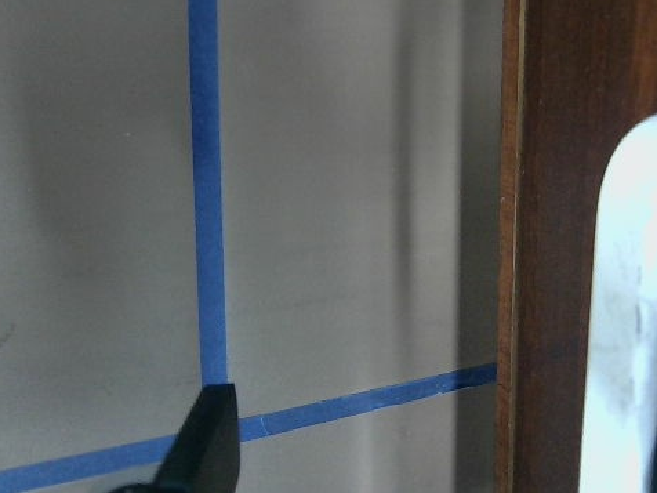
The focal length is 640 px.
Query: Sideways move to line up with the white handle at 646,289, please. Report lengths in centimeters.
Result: 4.1 right
